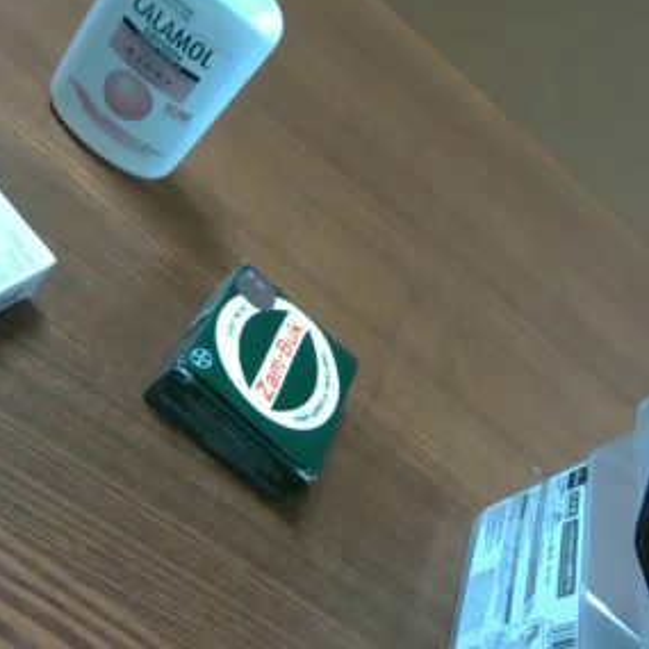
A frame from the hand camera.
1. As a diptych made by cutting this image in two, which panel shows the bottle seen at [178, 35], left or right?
Left
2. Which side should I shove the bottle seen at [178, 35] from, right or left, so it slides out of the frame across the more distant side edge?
Left
